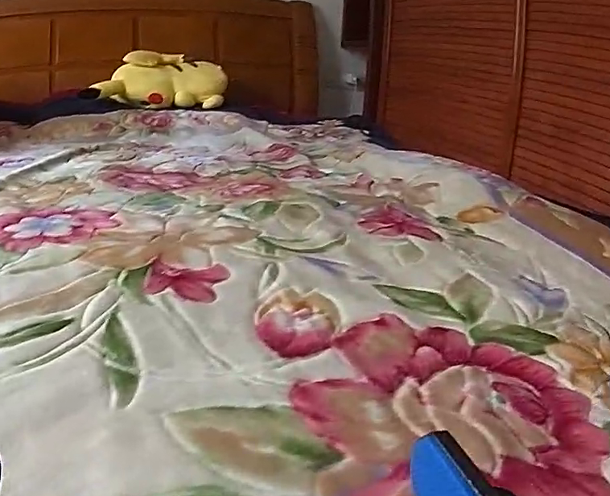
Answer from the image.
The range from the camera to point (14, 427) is twenty-six centimetres.
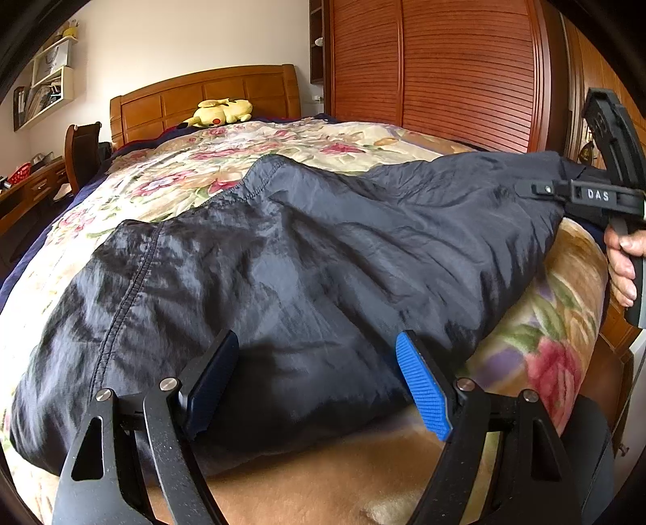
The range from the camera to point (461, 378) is seven centimetres.
